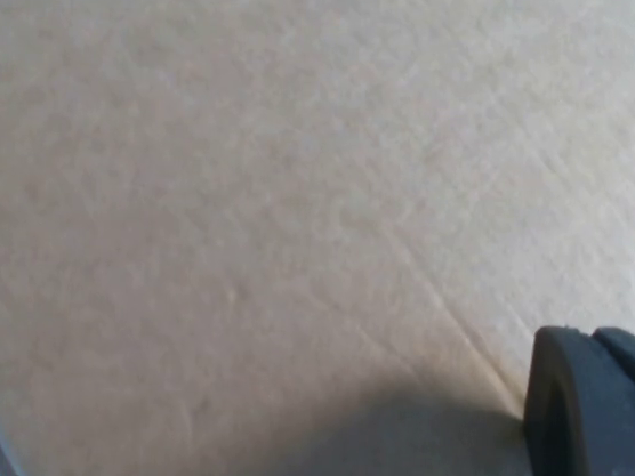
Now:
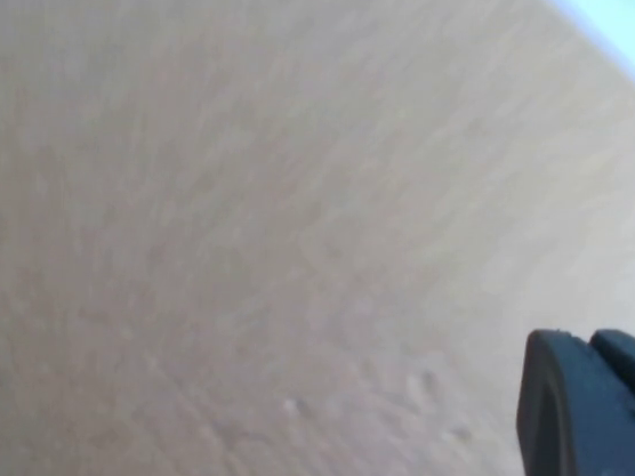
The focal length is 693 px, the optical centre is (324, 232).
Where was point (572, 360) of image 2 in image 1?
on the gripper
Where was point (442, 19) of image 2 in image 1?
out of view
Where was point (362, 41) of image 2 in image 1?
out of view
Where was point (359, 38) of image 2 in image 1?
out of view
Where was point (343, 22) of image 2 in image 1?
out of view
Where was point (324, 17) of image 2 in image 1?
out of view
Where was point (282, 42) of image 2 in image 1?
out of view
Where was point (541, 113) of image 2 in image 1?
out of view
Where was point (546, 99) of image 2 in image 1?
out of view
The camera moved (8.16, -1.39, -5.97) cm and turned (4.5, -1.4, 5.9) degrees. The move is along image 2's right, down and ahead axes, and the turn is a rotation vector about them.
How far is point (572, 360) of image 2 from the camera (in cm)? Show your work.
Same point in image 1: it moves with the camera, so can't triangulate
Estimated depth ~ 10.2 cm
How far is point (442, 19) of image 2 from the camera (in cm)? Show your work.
Same point in image 1: out of view, so can't triangulate
Estimated depth ~ 25.3 cm
